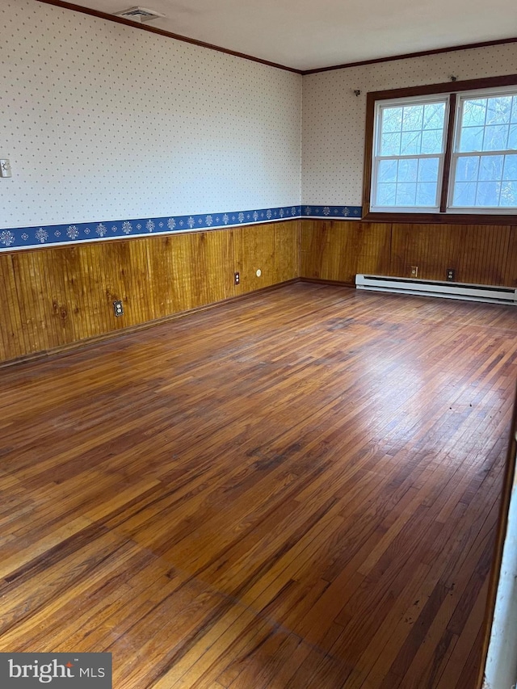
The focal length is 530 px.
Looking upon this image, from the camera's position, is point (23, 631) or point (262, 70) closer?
point (23, 631)

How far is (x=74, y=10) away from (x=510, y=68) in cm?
425

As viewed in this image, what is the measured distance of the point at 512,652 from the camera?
2.66 ft

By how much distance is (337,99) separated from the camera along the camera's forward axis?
662cm

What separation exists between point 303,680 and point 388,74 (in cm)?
638

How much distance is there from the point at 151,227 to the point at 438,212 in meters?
3.34

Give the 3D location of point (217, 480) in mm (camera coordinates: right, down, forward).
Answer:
(-194, 647, 2520)

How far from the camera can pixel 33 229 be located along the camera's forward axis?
4.14 m

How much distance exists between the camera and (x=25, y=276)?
4117mm

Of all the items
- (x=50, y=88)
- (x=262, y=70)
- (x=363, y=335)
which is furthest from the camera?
(x=262, y=70)

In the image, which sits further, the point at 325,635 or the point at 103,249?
the point at 103,249

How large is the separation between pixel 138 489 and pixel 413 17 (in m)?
4.55

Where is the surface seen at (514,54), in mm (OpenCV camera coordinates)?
(2613, -2964, 5402)

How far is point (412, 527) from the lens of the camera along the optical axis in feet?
7.09

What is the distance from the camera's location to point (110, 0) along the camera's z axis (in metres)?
4.01

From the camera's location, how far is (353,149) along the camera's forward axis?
6.65 meters

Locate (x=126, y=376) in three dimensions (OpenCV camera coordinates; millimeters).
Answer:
(-979, 239, 3918)

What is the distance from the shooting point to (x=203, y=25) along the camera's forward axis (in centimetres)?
470

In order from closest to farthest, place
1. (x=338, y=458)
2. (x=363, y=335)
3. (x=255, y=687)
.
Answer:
1. (x=255, y=687)
2. (x=338, y=458)
3. (x=363, y=335)

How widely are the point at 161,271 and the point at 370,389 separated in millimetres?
2624

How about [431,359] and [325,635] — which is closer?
[325,635]

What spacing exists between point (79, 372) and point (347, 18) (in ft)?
12.3

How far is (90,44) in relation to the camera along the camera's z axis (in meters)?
4.30
